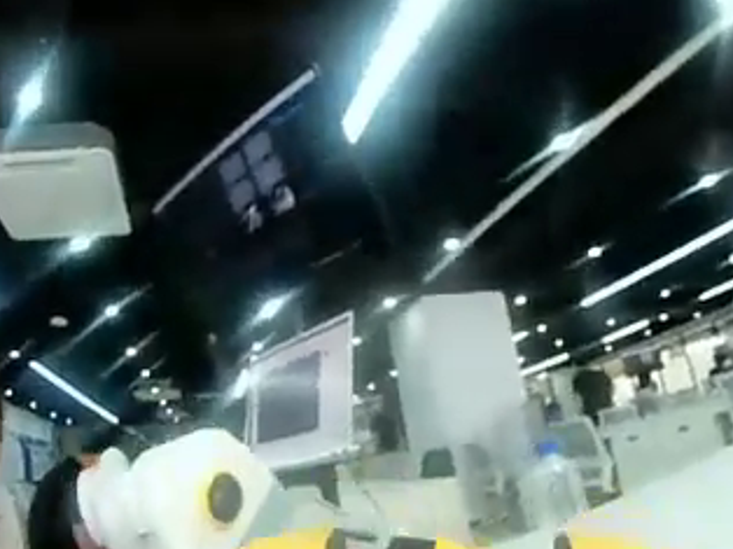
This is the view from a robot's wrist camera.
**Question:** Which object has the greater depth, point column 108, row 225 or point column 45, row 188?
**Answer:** point column 108, row 225

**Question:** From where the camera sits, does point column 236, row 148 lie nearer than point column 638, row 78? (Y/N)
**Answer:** Y

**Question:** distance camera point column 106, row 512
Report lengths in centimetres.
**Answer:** 18 cm

